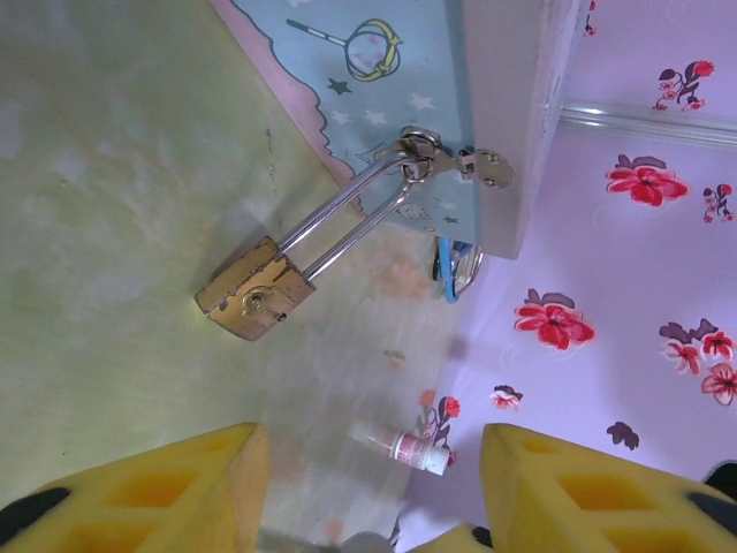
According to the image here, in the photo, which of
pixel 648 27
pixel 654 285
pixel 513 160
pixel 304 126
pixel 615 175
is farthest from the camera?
pixel 615 175

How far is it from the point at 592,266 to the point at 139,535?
2.502ft

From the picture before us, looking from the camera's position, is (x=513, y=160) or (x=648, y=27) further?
(x=648, y=27)

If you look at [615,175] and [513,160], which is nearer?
[513,160]

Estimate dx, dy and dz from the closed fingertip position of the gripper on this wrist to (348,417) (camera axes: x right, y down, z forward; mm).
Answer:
(-14, 59, 187)

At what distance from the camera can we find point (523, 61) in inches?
3.29

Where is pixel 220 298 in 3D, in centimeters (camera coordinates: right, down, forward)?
(-3.8, 0.6, 11.6)

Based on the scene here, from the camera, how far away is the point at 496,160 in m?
0.121

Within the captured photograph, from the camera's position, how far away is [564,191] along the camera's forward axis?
759mm

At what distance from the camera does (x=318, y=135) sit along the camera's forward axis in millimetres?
148

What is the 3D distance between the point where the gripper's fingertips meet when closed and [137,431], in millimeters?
65

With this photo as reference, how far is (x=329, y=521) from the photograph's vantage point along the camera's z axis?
305 millimetres

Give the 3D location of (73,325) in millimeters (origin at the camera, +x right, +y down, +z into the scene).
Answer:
(-60, 10, 91)

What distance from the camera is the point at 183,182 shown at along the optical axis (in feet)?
0.358

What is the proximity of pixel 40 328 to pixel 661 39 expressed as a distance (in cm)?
77.5

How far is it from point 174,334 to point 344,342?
0.131 meters

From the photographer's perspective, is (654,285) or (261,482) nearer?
(261,482)

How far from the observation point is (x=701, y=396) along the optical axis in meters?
0.627

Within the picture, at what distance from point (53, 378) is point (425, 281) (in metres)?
0.318

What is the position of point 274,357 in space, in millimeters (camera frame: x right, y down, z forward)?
(-36, 31, 175)

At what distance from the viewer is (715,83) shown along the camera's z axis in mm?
647

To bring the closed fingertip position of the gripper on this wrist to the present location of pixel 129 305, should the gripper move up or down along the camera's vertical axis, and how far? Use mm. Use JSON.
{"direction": "up", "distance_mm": 23}

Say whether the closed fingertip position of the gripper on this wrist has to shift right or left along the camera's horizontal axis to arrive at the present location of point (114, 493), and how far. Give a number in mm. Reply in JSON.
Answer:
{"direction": "left", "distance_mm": 38}

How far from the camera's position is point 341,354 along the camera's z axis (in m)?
0.242

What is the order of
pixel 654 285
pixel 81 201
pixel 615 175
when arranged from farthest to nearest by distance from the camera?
pixel 615 175 → pixel 654 285 → pixel 81 201

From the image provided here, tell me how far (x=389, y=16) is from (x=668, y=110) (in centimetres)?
82.0
